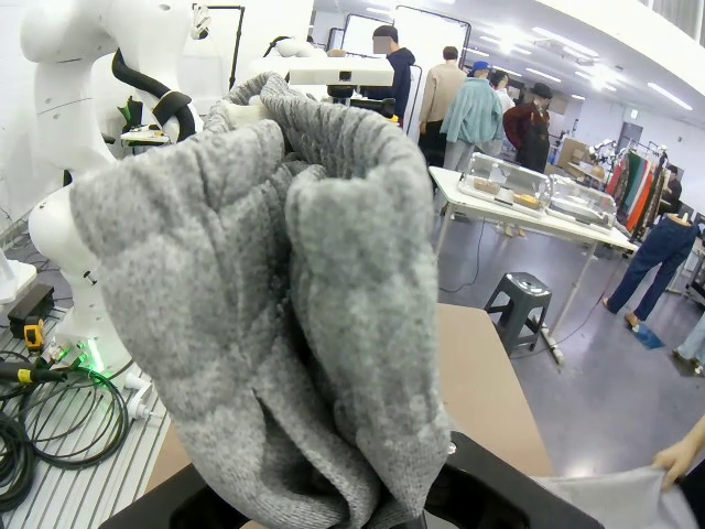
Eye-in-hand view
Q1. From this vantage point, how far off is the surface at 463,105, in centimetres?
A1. Its depth is about 345.3 cm.

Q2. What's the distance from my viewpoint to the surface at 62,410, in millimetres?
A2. Roughly 580 mm.

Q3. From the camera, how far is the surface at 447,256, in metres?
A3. The surface at 447,256 sits about 3.191 m away.

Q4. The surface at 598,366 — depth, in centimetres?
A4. 221.7 cm from the camera.

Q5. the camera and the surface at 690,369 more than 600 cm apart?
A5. No.

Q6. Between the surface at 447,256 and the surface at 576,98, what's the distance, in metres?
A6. Roughly 4.085 m.

